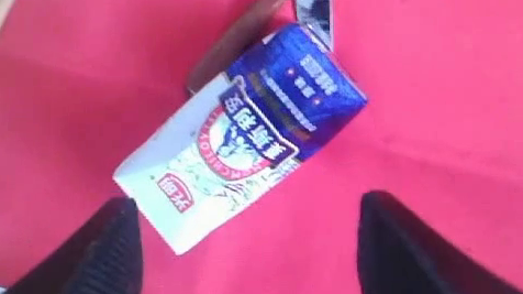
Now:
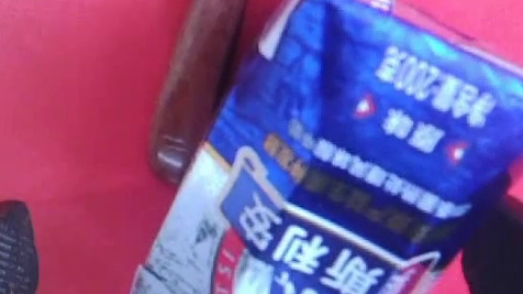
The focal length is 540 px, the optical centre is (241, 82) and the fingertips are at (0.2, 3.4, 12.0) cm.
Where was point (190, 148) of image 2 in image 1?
[213, 73]
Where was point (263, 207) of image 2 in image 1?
[238, 98]
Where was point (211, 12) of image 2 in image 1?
[248, 23]
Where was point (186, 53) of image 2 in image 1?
[229, 36]
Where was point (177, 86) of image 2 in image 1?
[218, 49]
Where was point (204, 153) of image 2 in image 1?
[221, 75]
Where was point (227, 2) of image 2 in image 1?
[258, 21]
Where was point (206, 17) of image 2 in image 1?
[245, 24]
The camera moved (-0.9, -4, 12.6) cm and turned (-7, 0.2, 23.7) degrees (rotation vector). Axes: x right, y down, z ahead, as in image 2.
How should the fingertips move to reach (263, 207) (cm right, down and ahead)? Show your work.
Same point in image 1: (238, 98)
Lens distortion: small
Corrected for the turn = (238, 98) rotated by (7, -0.2, -23.7) degrees = (229, 34)
Parallax in y = 34 − 207 = -173 px
Pixels from centre = 34 − 82 = -48 px
Depth = (focal length × move down − pixels from centre × move ahead) ÷ parallax = (540 × (-4) − (-48) × 12.6) ÷ (-173) = (-2160 − (-604.8)) ÷ (-173) = -1555.2 ÷ (-173) = 9.0 cm
Right of the camera = (x − centre x) × depth ÷ focal length = (263 − 241) × 9.0 ÷ 540 = 0.4 cm
Down from the camera = (y − centre y) × depth ÷ focal length = (207 − 82) × 9.0 ÷ 540 = 2.1 cm
From the fingertips = (right, down, depth) − fingertips = (0.4, 2.1, 9.0) − (0.2, 3.4, 12.0) = (0.2, -1.3, -3.0) cm
Is that point where the fingertips would close? no
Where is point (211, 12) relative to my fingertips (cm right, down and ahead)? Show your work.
Same point in image 1: (248, 23)
Lens distortion: small
Corrected for the turn = (248, 23) rotated by (7, -0.2, -23.7) degrees = (208, -40)
Parallax in y = -40 − 12 = -52 px
Pixels from centre = -40 − 82 = -122 px
Depth = (focal length × move down − pixels from centre × move ahead) ÷ parallax = (540 × (-4) − (-122) × 12.6) ÷ (-52) = (-2160 − (-1537.2)) ÷ (-52) = -622.8 ÷ (-52) = 12.0 cm
Right of the camera = (x − centre x) × depth ÷ focal length = (211 − 241) × 12.0 ÷ 540 = -0.7 cm
Down from the camera = (y − centre y) × depth ÷ focal length = (12 − 82) × 12.0 ÷ 540 = -1.6 cm
From the fingertips = (right, down, depth) − fingertips = (-0.7, -1.6, 12.0) − (0.2, 3.4, 12.0) = (-0.9, -5.0, 0.0) cm
Is that point where the fingertips would close? no
